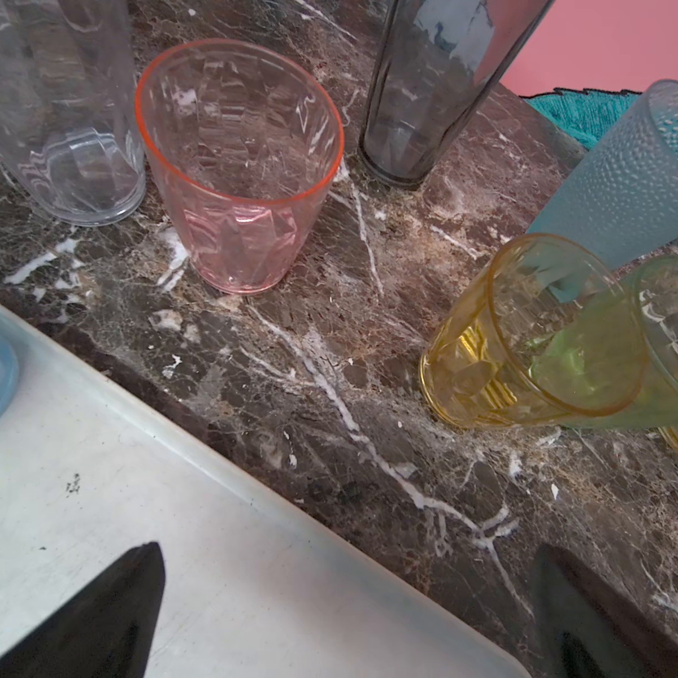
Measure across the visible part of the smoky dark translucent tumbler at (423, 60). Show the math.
Real size: about 7.0 cm
Opposite edges: (384, 33), (482, 101)
Size in the image = sqrt((482 - 384)^2 + (101 - 33)^2) = 119 px
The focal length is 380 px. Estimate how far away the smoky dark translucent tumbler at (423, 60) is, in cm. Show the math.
Depth = focal length * real size / size in the image = 380 * 7.0 / 119 = 22.4 cm
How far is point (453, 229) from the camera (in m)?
0.297
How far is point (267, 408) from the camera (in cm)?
21.2
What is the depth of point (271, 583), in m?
0.181
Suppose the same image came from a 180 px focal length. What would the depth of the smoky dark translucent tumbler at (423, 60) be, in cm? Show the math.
Depth = focal length * real size / size in the image = 180 * 7.0 / 119 = 10.6 cm
